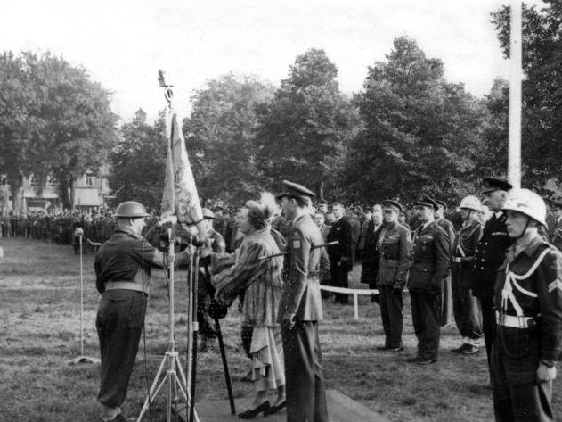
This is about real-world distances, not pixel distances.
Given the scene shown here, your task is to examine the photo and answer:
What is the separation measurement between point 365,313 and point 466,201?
14.3 ft

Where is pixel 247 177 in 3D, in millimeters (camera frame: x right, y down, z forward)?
(-2420, -2367, 47823)

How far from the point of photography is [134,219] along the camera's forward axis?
578cm

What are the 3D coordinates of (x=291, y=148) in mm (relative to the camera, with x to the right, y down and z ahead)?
(672, -3890, 41442)

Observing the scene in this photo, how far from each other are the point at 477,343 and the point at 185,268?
1102 cm

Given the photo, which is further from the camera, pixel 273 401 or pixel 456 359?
pixel 456 359

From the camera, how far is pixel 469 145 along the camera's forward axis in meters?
36.5

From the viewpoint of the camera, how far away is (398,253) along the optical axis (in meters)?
8.98

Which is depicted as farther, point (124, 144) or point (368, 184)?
point (124, 144)

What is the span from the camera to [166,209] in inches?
208

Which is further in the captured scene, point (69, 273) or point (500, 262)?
point (69, 273)

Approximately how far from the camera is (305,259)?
512 centimetres

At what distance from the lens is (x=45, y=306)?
13044 millimetres

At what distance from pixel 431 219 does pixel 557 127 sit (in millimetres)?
13385

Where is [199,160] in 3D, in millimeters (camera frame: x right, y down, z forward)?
(-6708, -4213, 55379)

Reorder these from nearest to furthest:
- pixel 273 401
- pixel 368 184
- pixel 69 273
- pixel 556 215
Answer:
pixel 273 401, pixel 556 215, pixel 69 273, pixel 368 184

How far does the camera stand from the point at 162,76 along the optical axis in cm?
519

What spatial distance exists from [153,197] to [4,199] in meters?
22.5

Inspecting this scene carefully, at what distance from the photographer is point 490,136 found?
74.6 ft

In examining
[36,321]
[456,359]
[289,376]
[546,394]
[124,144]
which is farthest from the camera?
[124,144]

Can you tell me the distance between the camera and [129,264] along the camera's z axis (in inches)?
220

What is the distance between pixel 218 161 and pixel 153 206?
6.83 meters

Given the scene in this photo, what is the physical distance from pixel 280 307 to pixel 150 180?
165 feet
